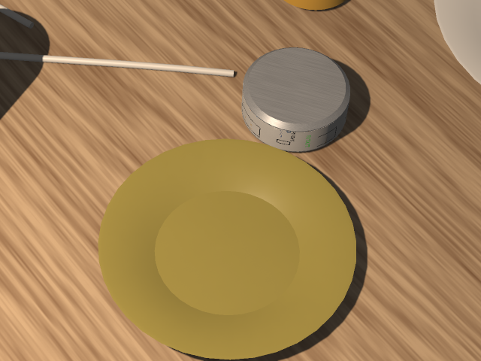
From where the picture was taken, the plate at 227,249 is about 878mm away.
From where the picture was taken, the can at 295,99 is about 922mm away.
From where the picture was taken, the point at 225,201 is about 903mm away.
